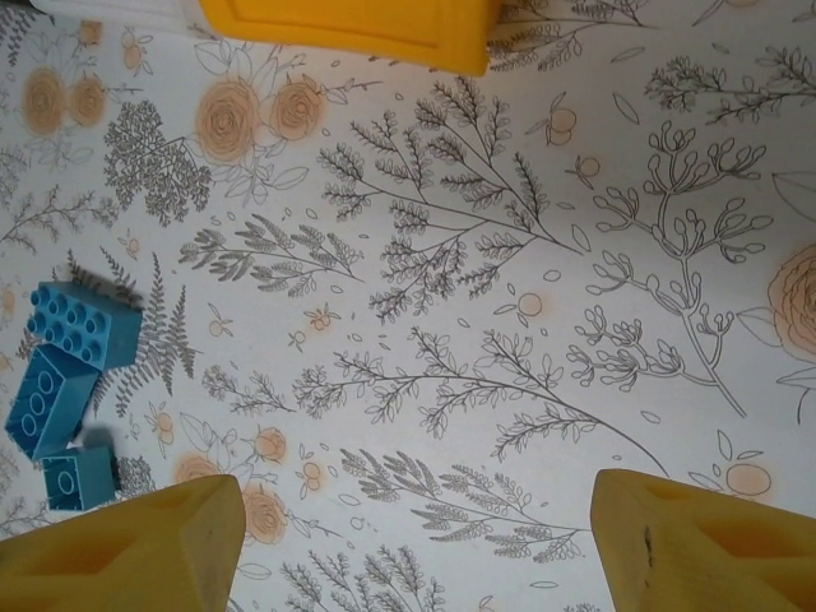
Q1. quick one: wrist camera frame, up or down for the fingers to point at the orange-yellow bin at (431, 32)
Return JSON.
A1. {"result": "up"}

Q2. What planar nudge makes the fingers point straight at the white container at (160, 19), in metres? Return JSON. Count right and down as positive.
A2. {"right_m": -0.110, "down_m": -0.094}

Q3. For the orange-yellow bin, what's the left/right correction for the gripper, in metres? Return JSON. Use signs: + is right.
A3. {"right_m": 0.006}

Q4. If we only count the gripper's forward direction, how far is the white container from the fingertips, in metres? Return JSON.
A4. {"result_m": 0.180}

